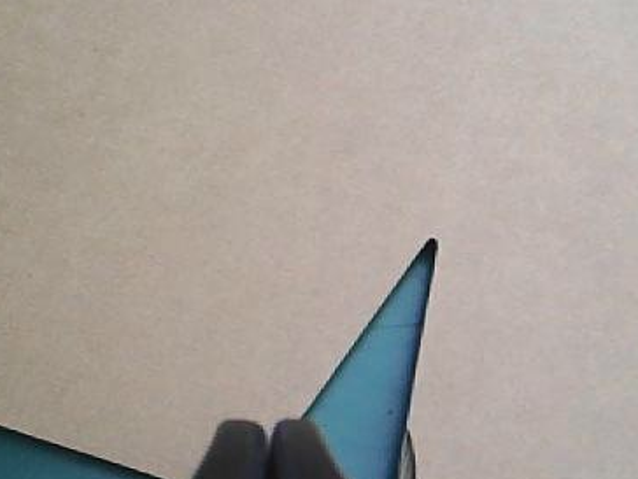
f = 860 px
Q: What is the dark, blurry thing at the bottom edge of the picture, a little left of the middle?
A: The tips of your gripper's fingers
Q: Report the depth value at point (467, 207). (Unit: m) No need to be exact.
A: 0.29 meters
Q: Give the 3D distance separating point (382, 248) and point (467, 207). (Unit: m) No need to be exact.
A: 0.03 meters
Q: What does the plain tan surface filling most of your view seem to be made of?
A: It looks like cardboard or brown paper.
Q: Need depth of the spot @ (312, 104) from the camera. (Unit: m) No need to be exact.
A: 0.30 meters
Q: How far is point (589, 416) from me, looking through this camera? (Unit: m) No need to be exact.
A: 0.26 meters
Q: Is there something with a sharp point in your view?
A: Yes, something in view tapers to a sharp point.
